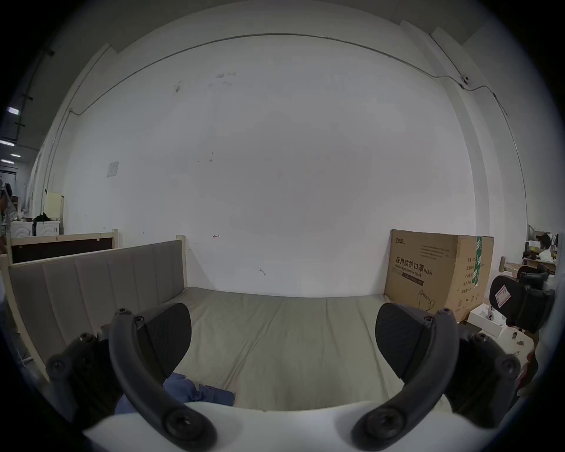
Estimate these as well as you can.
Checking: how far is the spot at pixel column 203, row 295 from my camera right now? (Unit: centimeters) 97.6
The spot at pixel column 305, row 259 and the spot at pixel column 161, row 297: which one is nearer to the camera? spot at pixel column 161, row 297
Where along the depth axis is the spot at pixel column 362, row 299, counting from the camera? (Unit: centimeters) 100.5
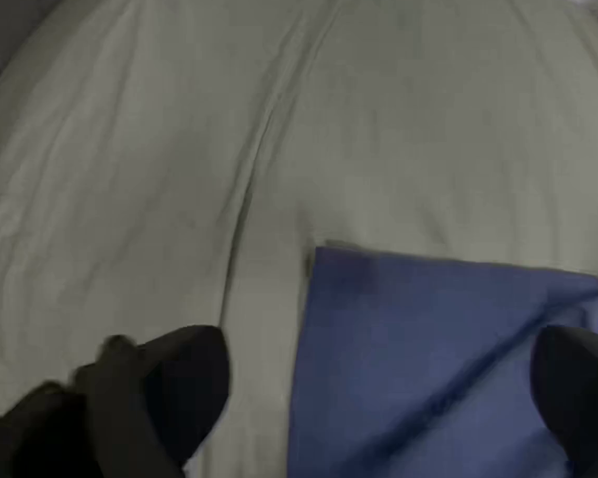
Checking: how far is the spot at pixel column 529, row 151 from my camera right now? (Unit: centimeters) 21.9
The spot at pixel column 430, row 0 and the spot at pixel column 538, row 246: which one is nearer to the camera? spot at pixel column 538, row 246
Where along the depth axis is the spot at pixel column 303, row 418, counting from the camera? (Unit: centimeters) 17.0
